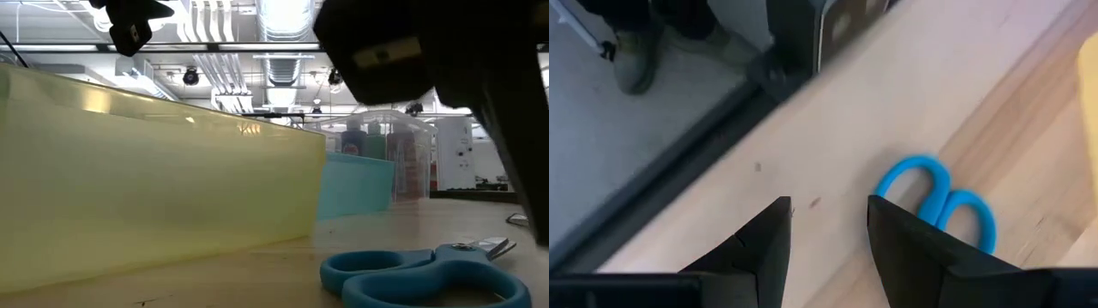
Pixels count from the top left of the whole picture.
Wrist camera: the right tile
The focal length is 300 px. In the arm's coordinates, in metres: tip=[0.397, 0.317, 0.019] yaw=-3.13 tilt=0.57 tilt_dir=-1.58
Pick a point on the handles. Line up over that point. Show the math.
Handles: pixel (944, 209)
Where the gripper would land: (830, 214)
Gap right in the image ≈ 0.049 m
Gap up in the image ≈ 0.001 m
Image right, in the arm's axes = (cos(yaw), sin(yaw)) = (cos(-3.13), sin(-3.13)) = (-1.000, -0.012)
Image up, in the arm's axes = (-sin(yaw), cos(yaw)) = (0.012, -1.000)
Move = gap right × image right + gap up × image up = 0.049 × (-1.000, -0.012) + 0.001 × (0.012, -1.000) = (-0.049, -0.002) m
New position = tip + move = (0.397, 0.317) + (-0.049, -0.002) = (0.348, 0.315) m
Distance to move = √((-0.049)² + (-0.002)²) = 0.049 m
Lined up before the move (within 0.02 m)? 0.049 ≥ 0.02, so no
